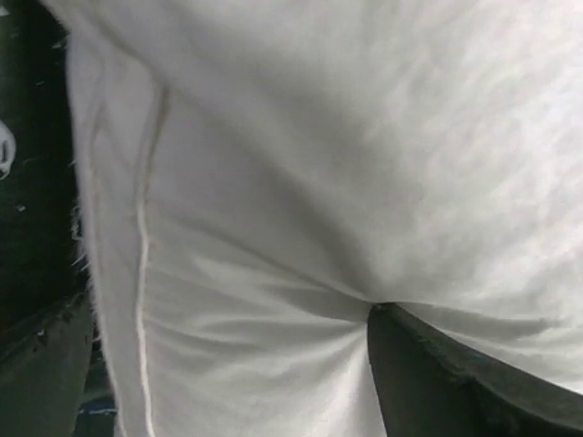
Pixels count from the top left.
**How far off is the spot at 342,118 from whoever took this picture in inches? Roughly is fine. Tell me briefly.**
About 5 inches.

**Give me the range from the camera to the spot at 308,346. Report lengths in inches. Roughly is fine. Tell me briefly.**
The depth is 6 inches.

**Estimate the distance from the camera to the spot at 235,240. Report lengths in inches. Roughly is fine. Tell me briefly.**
About 5 inches from the camera.

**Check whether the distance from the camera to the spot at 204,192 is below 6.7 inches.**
yes

